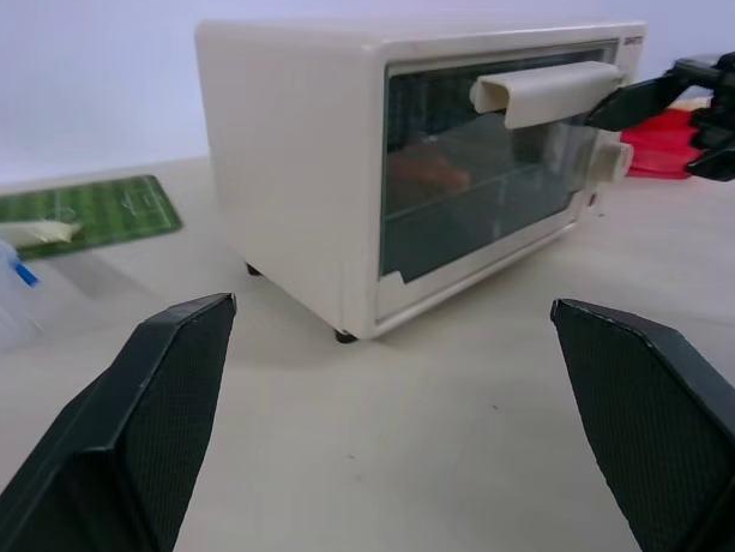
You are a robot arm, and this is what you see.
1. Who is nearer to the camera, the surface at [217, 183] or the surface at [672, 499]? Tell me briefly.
Going with the surface at [672, 499].
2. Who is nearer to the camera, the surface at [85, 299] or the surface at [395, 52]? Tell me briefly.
Going with the surface at [395, 52].
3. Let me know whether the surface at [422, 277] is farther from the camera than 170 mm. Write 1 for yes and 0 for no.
1
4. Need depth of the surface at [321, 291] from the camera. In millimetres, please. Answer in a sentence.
The depth is 284 mm.
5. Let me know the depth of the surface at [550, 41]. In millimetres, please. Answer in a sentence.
The camera is 268 mm from the surface at [550, 41].
